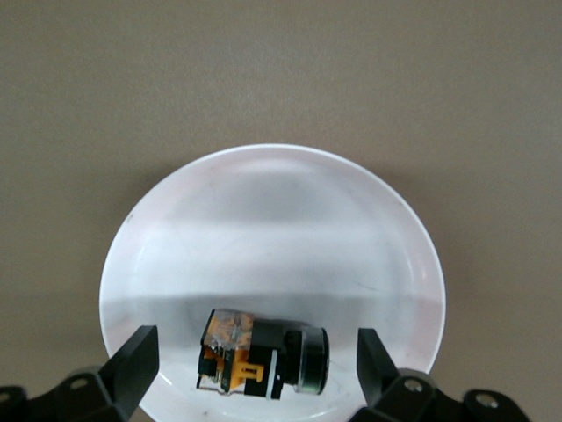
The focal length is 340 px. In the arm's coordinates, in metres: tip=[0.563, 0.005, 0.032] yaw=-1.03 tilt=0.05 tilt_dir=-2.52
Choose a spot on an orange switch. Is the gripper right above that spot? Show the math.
Orange switch: pixel (261, 354)
Spot straight below the gripper: (263, 304)
Gap right in the picture ≈ 0.000 m
Gap up in the picture ≈ -0.012 m
Picture right, in the arm's axes = (cos(yaw), sin(yaw)) = (cos(-1.03), sin(-1.03)) = (0.515, -0.857)
Picture up, in the arm's axes = (-sin(yaw), cos(yaw)) = (0.857, 0.515)
Move = gap right · picture right + gap up · picture up = 0.000 · (0.515, -0.857) + (-0.012) · (0.857, 0.515) = (-0.010, -0.006) m
Target = tip + move = (0.563, 0.005) + (-0.010, -0.006) = (0.553, -0.001) m
Length of the move = √((-0.010)² + (-0.006)²) = 0.012 m
Lined up (within 0.02 m)? 0.012 < 0.02, so yes
